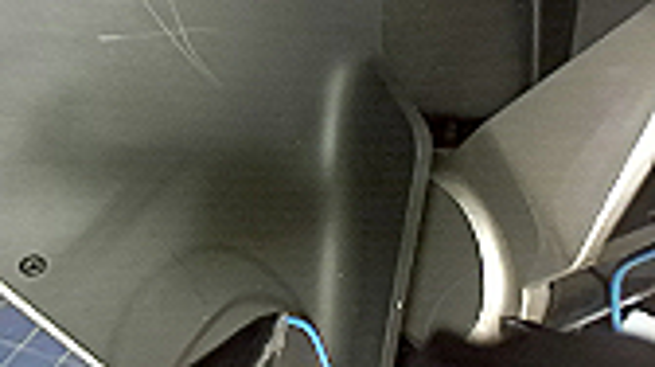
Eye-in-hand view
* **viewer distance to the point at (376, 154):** 0.19 metres
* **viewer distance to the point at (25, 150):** 0.14 metres
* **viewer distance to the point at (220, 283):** 0.19 metres
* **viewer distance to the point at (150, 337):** 0.17 metres
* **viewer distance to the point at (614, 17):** 0.30 metres
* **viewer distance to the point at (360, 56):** 0.19 metres
